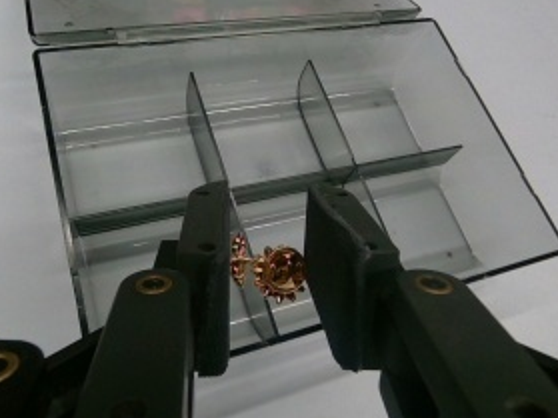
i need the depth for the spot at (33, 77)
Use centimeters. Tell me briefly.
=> About 19.4 centimeters from the camera.
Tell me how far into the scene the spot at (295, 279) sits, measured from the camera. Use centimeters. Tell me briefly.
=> Maybe 10.4 centimeters.
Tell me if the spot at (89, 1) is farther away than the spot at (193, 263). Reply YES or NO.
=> YES.
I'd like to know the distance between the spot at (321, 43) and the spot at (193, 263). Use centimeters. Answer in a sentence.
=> They're about 15.8 centimeters apart.
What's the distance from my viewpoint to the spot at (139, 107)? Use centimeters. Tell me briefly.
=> 20.2 centimeters from the camera.
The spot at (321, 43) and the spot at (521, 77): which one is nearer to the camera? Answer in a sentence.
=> The nearer one is the spot at (321, 43).
